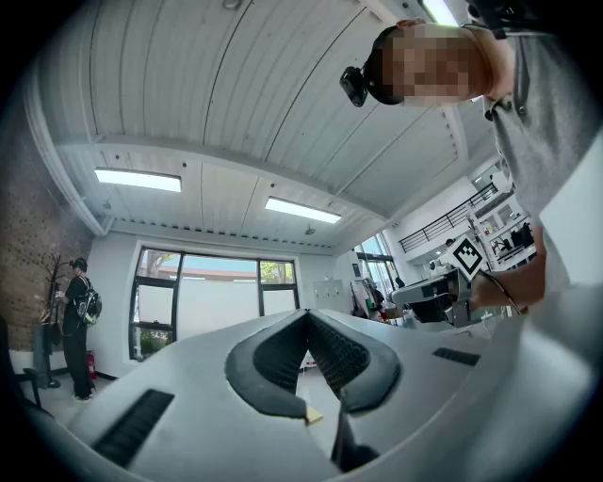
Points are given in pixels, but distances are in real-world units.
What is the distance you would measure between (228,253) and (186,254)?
930 millimetres

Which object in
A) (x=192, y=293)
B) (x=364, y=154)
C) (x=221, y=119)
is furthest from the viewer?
(x=192, y=293)

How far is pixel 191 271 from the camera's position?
2469 mm

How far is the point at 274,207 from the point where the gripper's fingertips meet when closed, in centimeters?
177.3

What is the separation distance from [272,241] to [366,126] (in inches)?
111.53

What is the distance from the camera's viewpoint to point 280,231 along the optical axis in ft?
9.820

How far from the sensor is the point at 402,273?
648.6cm

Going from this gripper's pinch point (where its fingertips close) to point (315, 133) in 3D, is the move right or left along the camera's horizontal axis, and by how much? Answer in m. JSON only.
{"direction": "right", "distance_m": 0.114}

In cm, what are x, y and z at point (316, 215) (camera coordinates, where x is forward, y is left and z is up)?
(205.9, -18.1, 36.5)

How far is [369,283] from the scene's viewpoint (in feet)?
12.962

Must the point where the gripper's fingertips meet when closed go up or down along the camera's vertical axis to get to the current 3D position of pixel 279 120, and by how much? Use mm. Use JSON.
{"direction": "up", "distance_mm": 1235}

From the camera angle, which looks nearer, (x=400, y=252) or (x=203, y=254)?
(x=203, y=254)

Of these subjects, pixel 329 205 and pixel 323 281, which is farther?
pixel 323 281

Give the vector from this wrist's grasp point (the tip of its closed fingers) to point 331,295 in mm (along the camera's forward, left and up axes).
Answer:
(2909, -602, -1183)

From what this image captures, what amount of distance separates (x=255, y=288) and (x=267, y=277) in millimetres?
382

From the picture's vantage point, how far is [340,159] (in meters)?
1.665

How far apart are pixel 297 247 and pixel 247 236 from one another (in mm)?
1273

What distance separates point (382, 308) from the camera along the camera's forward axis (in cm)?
375.4

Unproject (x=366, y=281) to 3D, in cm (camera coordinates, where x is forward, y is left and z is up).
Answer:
(401.6, -191.8, -128.2)

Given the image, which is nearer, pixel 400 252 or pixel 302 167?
pixel 302 167

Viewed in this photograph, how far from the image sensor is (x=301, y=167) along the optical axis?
5.583 ft

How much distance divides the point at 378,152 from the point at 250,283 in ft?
11.002

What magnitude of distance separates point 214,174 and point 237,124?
724 millimetres

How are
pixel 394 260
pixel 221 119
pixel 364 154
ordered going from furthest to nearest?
pixel 394 260
pixel 364 154
pixel 221 119

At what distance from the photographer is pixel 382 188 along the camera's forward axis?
2.211 meters

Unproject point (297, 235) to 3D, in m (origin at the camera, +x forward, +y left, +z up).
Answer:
(3.293, 0.152, 0.095)

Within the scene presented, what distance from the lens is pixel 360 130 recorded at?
130.9 cm
